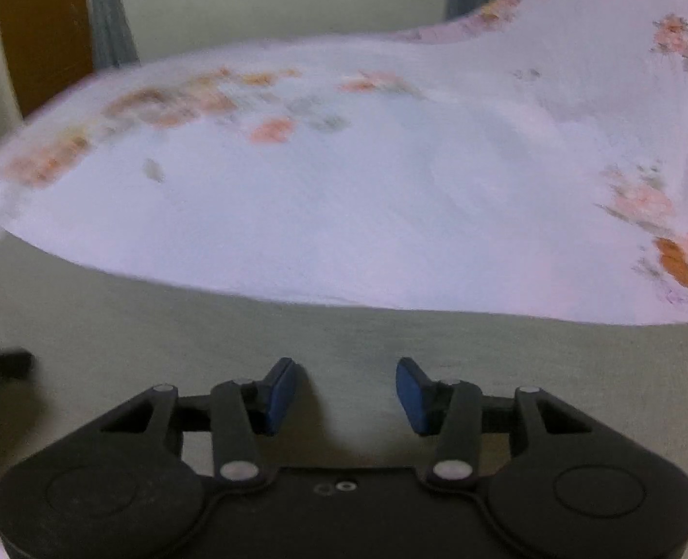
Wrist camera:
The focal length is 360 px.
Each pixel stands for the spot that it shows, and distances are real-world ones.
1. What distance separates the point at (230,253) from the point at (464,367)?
16.6 centimeters.
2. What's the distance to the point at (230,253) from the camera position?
23.6 centimeters.
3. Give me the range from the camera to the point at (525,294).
19.9 centimeters.
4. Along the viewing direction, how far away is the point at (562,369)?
15.4 centimeters.
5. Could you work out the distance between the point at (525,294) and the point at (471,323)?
6.2 centimeters.
